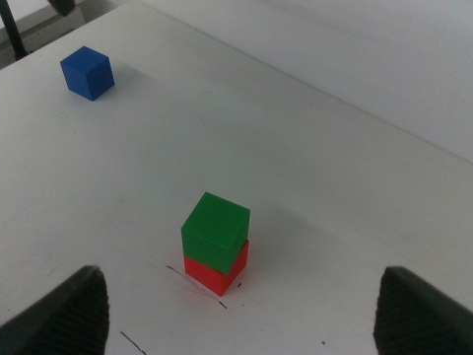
(1) How broad is the blue cube @ (86,67)? A rough figure will do.
Solution: Roughly 3 inches.
